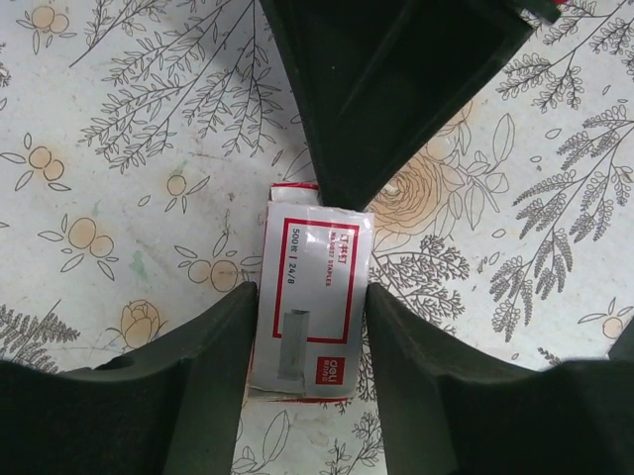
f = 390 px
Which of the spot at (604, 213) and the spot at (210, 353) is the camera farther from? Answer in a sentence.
As for the spot at (604, 213) and the spot at (210, 353), the farther away is the spot at (604, 213).
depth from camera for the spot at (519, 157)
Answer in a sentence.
The spot at (519, 157) sits 156 millimetres from the camera.
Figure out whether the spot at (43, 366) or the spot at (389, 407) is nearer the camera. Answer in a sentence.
Between the spot at (389, 407) and the spot at (43, 366), the one closer to the camera is the spot at (389, 407).
